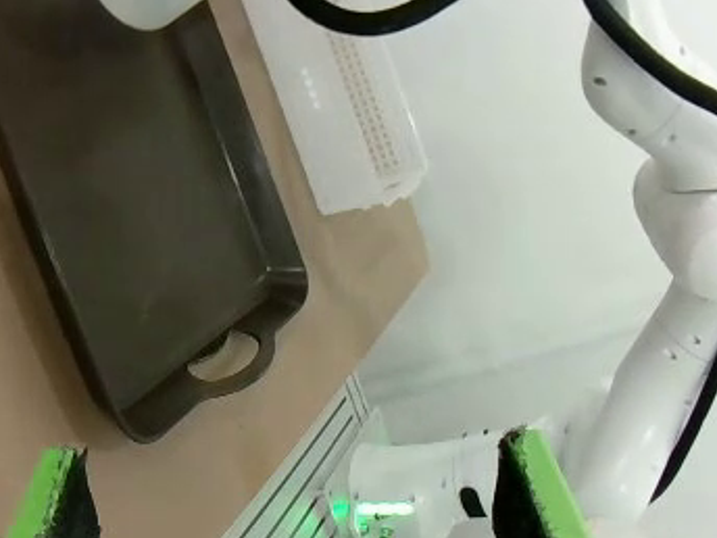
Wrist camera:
In this image, the depth of the spot at pixel <111, 44> is roughly 50.9 cm.
In camera coordinates, the spot at pixel <99, 159> has a depth of 46.8 cm.
From the lens, the spot at pixel <134, 374> is about 45.6 cm away.
